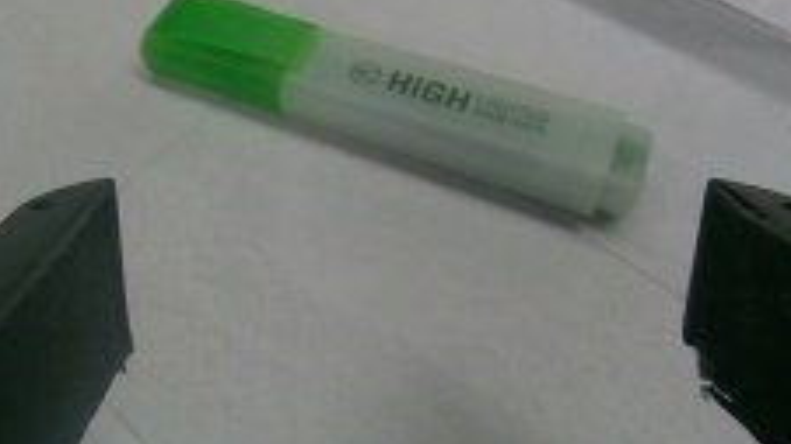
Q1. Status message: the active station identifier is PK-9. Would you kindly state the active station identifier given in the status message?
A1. The active station identifier is PK-9.

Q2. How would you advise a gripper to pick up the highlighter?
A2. It would be advisable to align the fingers across the narrow width of the barrel and close them gently around its middle.

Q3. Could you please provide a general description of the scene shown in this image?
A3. A highlighter with a bright green cap and a pale, translucent body lies on a whitish surface marked by a few thin lines. Two dark gripper fingers are visible at the left and right edges of the view. A greyish strip crosses the upper right corner.

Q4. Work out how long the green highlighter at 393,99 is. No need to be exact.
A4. Best guess, 12 cm.

